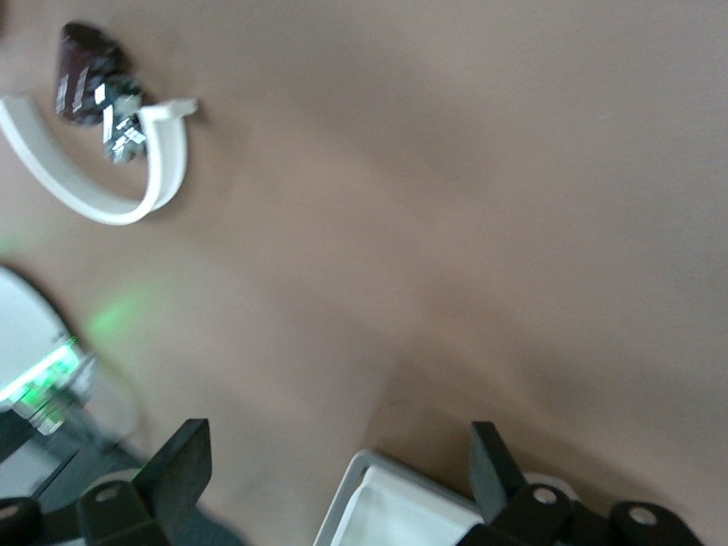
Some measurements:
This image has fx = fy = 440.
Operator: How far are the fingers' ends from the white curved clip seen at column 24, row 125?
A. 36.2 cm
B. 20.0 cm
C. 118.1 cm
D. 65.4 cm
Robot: A
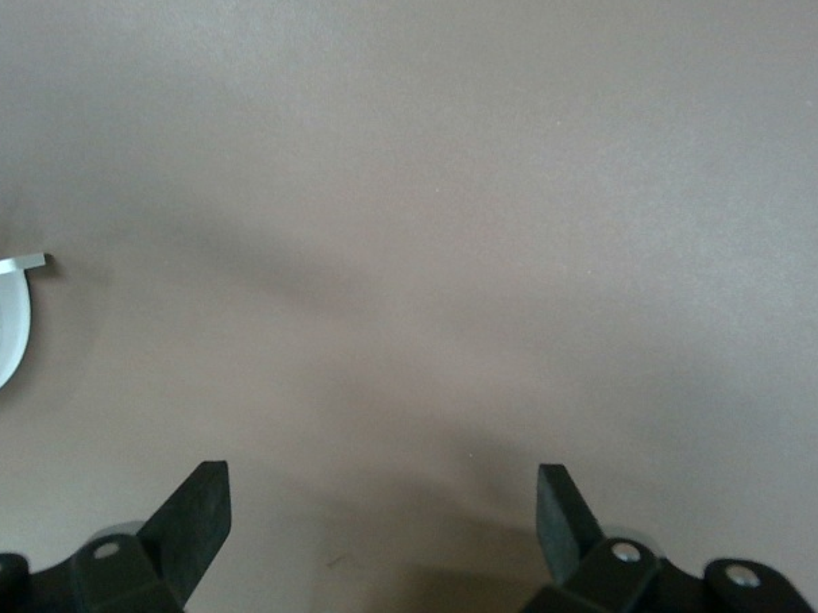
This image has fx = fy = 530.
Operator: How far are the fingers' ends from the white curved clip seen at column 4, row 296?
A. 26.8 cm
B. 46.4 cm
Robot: A
